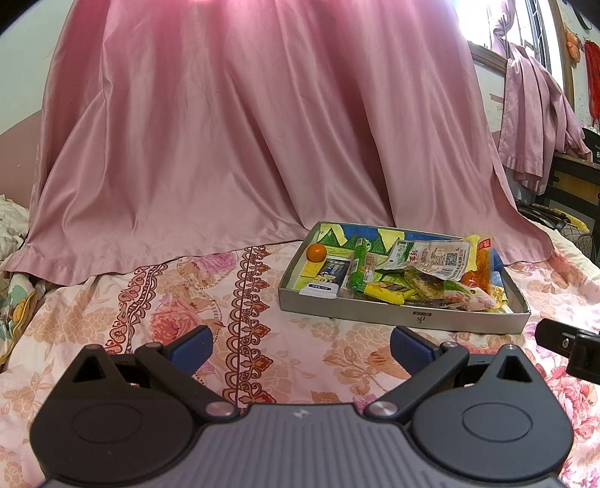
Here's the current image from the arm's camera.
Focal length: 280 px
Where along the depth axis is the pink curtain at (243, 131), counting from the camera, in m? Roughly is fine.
0.54 m
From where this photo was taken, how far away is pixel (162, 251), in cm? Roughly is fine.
47 cm
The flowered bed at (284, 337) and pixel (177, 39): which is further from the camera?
Pixel (177, 39)
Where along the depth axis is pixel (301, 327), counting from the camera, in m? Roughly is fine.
0.34 m
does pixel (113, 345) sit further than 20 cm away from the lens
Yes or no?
Yes
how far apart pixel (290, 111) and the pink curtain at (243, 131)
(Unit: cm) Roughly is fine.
11 cm
